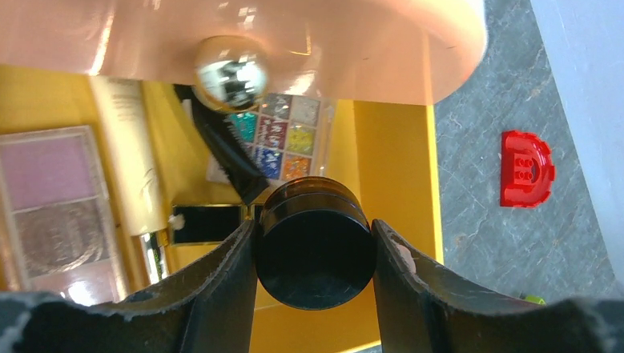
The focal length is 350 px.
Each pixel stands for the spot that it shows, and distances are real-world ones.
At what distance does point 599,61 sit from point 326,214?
536mm

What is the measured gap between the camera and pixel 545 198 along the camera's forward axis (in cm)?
43.6

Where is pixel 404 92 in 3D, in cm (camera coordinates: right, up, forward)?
(3.9, 3.6, 14.7)

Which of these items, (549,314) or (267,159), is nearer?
(549,314)

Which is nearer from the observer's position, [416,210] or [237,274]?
[237,274]

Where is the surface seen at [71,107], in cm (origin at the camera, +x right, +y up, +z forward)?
(-12.2, 3.5, 17.8)

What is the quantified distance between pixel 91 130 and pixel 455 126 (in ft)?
1.195

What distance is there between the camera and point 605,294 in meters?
0.507

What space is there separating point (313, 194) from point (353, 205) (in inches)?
0.63

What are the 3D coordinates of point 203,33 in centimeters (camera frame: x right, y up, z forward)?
(-2.9, 3.8, 9.4)

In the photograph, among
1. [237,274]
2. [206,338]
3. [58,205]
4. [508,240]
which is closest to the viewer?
[206,338]

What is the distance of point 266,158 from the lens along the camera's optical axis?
0.211m

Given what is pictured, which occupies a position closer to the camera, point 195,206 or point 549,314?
point 549,314

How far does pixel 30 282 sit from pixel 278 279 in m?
0.129

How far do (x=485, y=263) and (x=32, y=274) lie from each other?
43.1cm

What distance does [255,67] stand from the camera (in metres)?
0.098

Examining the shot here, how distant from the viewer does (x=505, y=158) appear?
42.9cm

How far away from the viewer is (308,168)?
0.221 metres

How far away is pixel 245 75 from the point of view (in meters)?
0.097

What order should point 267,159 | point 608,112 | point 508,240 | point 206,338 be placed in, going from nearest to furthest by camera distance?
point 206,338 < point 267,159 < point 508,240 < point 608,112

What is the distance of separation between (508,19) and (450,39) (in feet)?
1.439

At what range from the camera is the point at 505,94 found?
0.439 m

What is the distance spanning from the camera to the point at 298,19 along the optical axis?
8.9cm
